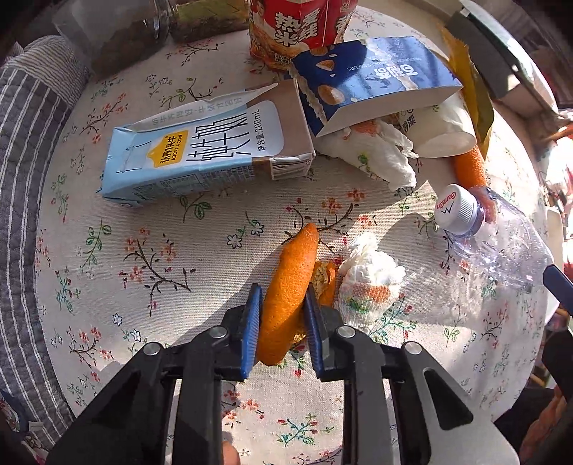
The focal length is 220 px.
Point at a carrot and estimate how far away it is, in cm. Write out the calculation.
Position in the image: (287, 289)
Edge pixels: (268, 288), (303, 298)
Apparent size = √((303 - 268)² + (298 - 288)²) = 36 px
Physical size ≈ 1.8 cm
Distance from the camera = focal length × physical size / apparent size = 220 × 1.8 / 36 = 11.0 cm
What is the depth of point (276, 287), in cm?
10.5
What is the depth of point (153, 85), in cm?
13.0
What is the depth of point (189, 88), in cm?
13.2
